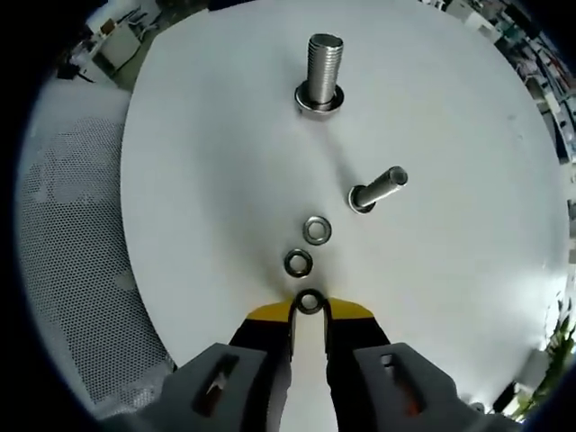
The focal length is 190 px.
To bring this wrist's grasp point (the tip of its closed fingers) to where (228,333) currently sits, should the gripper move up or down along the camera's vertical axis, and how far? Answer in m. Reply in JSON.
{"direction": "down", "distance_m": 0.036}

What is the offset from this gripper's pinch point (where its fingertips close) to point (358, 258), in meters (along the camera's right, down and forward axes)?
(0.029, -0.026, -0.002)

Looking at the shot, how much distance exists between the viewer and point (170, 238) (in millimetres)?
128

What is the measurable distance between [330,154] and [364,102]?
63 mm

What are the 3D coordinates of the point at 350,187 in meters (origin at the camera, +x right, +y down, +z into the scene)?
(0.035, -0.020, 0.130)

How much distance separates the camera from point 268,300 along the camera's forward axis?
0.406ft

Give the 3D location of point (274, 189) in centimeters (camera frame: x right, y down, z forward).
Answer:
(-1.9, -1.9, 13.0)

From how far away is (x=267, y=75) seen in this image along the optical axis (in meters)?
0.140

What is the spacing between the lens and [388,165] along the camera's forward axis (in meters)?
0.132

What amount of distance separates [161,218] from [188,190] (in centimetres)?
3.6

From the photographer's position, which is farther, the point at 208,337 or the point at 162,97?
the point at 162,97

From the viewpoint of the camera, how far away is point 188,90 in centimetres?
14.0

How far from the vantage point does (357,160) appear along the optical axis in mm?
132

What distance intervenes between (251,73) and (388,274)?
21.2 cm

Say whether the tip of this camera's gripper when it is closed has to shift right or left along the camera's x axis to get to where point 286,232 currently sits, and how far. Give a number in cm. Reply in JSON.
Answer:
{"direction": "left", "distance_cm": 2.1}

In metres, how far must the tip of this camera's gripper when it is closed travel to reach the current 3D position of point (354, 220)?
0.058

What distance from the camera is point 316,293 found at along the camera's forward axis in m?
0.122

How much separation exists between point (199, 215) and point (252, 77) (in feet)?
0.437

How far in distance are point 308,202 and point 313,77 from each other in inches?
3.30

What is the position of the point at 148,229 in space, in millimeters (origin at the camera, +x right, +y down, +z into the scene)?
(-135, 12, 128)

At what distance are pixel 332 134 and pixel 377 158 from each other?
0.039 meters

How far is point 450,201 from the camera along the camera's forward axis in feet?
0.424

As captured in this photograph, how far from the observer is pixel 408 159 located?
13.2 cm
